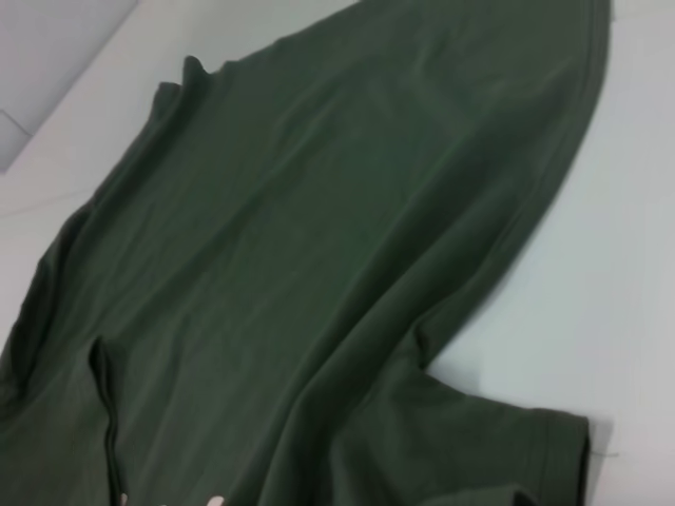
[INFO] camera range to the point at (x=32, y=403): 18 in
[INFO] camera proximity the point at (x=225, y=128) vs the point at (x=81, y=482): the point at (x=81, y=482)
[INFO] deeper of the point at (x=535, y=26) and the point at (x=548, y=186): the point at (x=535, y=26)
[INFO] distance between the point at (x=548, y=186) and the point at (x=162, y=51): 28 in
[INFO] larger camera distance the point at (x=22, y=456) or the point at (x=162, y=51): the point at (x=162, y=51)
